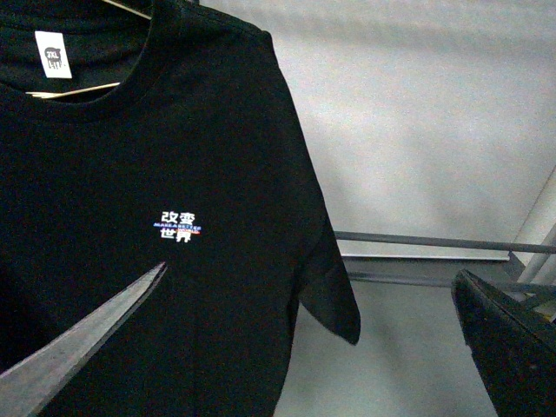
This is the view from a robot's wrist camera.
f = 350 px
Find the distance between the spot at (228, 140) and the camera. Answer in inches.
11.7 inches
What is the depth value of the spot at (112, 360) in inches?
2.8 inches
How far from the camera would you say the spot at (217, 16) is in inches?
10.1 inches
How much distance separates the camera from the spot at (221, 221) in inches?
13.2 inches
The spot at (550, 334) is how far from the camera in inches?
2.9 inches
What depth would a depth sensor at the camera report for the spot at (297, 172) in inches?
12.7 inches
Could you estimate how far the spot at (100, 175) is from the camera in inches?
11.5 inches
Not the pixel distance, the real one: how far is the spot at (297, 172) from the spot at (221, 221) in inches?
3.4 inches
